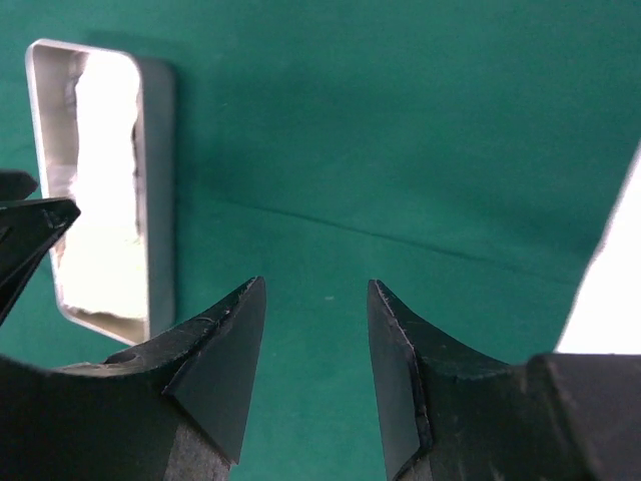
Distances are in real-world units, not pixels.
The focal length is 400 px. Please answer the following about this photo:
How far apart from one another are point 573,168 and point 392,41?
0.11 metres

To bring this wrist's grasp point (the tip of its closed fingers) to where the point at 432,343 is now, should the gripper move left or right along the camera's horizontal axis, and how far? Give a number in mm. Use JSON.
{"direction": "right", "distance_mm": 28}

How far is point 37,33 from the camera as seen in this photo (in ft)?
0.88

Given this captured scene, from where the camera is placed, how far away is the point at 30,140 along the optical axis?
0.989 ft

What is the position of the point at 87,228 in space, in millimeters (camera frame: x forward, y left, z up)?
(273, 169, 7)

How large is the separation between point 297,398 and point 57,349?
25.5 centimetres

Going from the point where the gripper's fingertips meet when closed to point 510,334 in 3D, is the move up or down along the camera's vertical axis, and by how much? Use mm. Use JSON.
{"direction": "down", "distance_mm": 35}

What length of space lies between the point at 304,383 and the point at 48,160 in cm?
23.6

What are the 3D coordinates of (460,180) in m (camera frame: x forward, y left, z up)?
(0.203, -0.068, 0.030)

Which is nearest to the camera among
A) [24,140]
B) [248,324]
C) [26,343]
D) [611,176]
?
[248,324]

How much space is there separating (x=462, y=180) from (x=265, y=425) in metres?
0.24

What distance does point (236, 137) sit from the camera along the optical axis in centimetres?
23.9

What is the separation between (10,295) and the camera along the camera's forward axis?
181mm

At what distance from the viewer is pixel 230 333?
0.10 metres

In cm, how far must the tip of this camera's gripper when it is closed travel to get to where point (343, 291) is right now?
9.9

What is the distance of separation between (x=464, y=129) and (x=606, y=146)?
0.06m

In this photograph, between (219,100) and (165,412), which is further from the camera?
(219,100)

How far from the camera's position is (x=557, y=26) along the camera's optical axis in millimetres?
169

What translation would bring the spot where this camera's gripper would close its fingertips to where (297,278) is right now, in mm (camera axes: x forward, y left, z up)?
(105, 14, -7)

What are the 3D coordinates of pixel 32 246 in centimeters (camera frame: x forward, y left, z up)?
(18.6, 14.1, -0.4)

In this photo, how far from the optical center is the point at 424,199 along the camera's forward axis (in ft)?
0.69

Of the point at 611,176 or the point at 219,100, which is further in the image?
the point at 219,100

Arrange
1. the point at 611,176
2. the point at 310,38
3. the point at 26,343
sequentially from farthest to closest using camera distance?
the point at 26,343 → the point at 310,38 → the point at 611,176

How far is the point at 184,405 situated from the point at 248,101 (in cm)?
19.4

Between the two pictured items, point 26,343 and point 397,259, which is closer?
point 397,259

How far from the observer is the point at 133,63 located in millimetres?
219

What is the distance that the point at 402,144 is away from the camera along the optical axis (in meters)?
0.21
